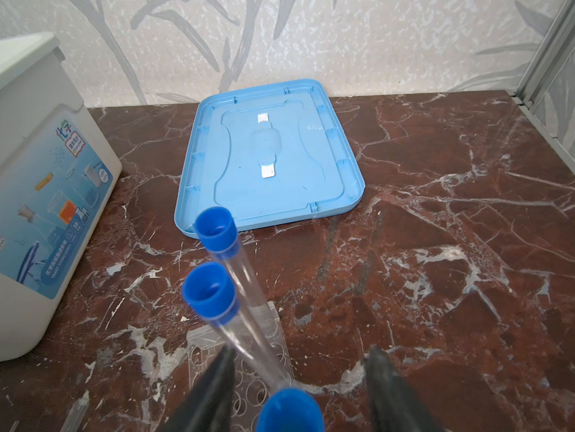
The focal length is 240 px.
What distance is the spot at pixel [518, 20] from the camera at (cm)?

roughly 39.0 cm

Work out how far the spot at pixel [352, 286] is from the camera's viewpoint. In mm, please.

roughly 246 mm

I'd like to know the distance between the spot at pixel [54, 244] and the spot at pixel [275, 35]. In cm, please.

roughly 45.5 cm

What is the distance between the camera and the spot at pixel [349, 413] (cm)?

roughly 18.6 cm

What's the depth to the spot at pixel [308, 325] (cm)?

roughly 22.9 cm

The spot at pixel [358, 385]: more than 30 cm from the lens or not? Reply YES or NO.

NO

